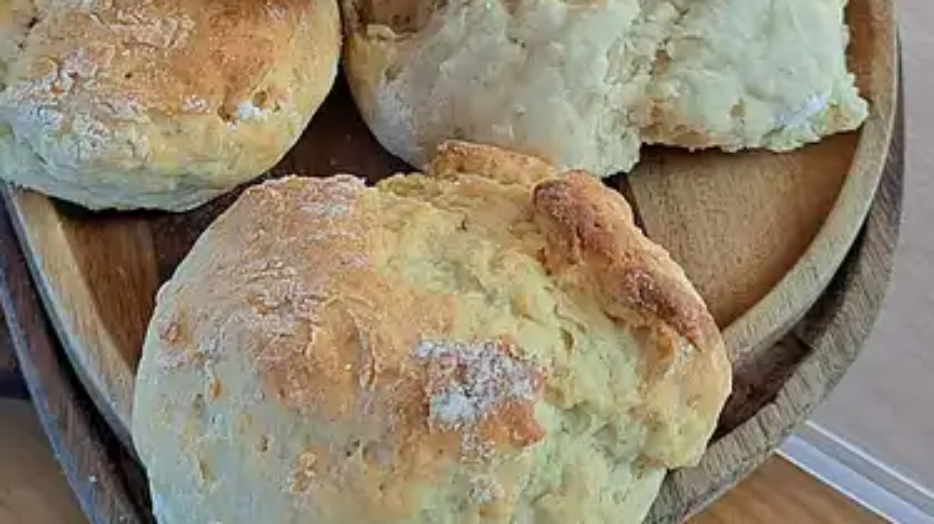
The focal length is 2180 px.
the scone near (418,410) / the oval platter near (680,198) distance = 9.4 cm
